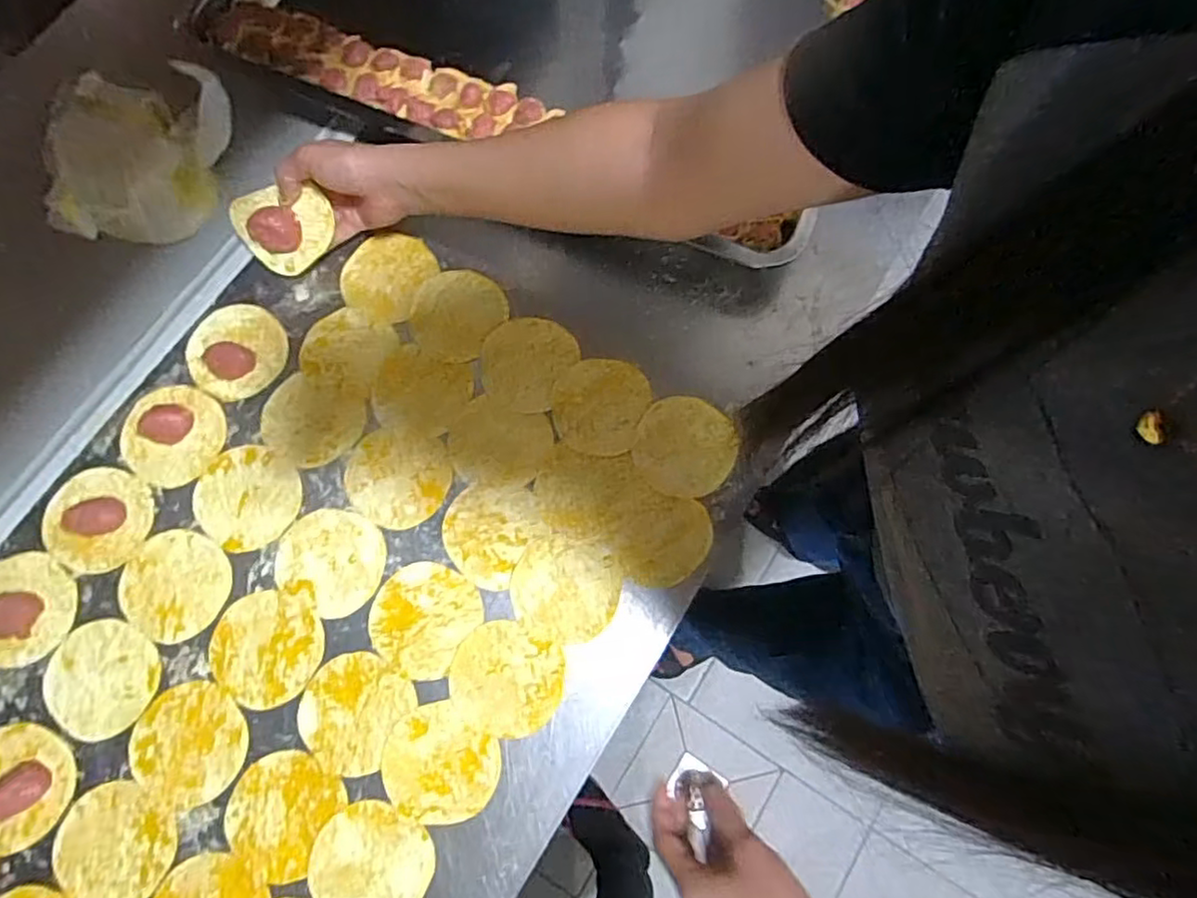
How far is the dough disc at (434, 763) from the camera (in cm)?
47.0
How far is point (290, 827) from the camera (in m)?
0.46
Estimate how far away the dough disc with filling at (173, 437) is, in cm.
52.5
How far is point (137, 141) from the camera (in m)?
0.51
